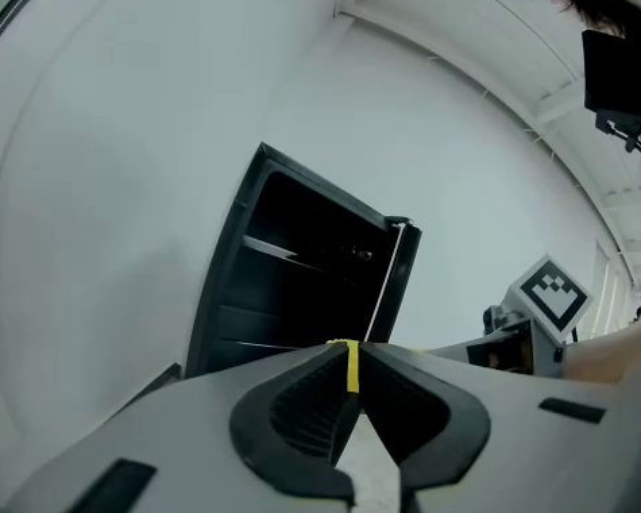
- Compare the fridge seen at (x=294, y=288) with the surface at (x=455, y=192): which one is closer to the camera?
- The fridge seen at (x=294, y=288).
